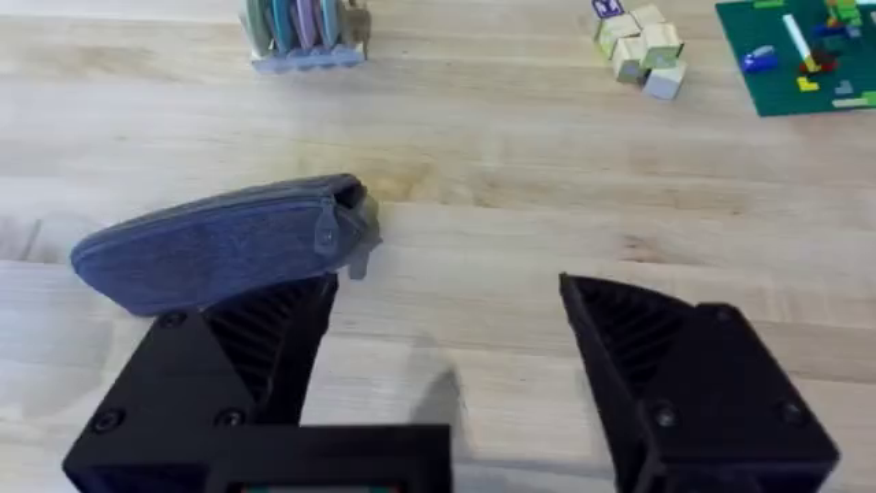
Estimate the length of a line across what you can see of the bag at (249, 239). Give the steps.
Physical size ≈ 23.5 cm
Endpoints: (87, 284), (367, 208)
Size in the image = √((367 − 87)² + (284 − 208)²) = 290 px
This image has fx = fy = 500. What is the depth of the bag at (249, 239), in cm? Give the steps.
Distance from the camera = focal length × physical size / size in the image = 500 × 23.5 / 290 = 40.5 cm
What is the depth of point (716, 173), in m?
0.484
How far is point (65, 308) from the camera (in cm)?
45.7
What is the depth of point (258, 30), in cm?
51.0
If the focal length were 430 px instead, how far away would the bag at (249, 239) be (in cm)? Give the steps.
Distance from the camera = focal length × physical size / size in the image = 430 × 23.5 / 290 = 34.8 cm
